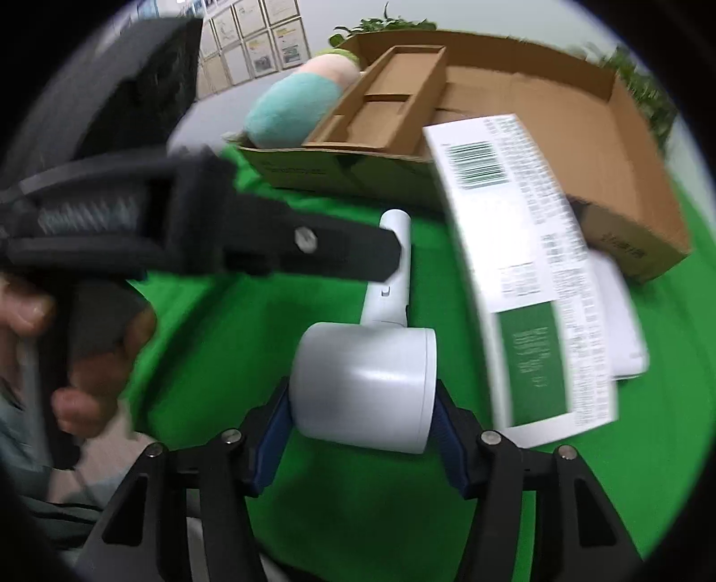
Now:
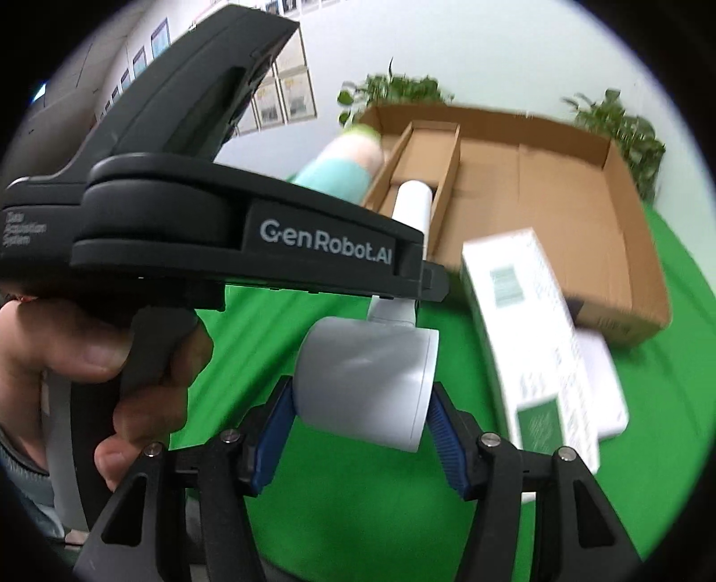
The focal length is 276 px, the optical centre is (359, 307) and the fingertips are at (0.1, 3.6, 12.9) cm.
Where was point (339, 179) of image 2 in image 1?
[301, 91]
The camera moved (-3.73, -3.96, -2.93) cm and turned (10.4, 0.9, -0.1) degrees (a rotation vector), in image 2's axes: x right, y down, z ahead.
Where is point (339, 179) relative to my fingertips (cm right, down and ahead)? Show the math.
In image 1: (301, 91)
Lens distortion: too large to triangulate
Estimated depth ≈ 28.3 cm
Right of the camera ≈ -2.3 cm
Down from the camera ≈ -14.2 cm
Offset = (right, down, depth) − fingertips = (-2.3, -14.2, 28.3) − (0.1, 3.6, 12.9) = (-2.4, -17.8, 15.4) cm
Would the fingertips close on that exact spot? no
